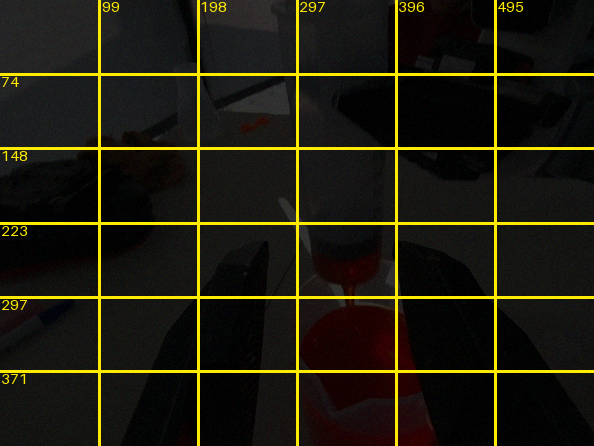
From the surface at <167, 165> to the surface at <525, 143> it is 0.507 m.
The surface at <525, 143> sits 0.165 m from the camera.
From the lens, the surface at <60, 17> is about 0.704 m away.
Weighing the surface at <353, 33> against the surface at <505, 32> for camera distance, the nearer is the surface at <353, 33>.
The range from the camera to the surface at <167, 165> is 0.568 m.
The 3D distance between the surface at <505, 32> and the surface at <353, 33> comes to 0.091 m.
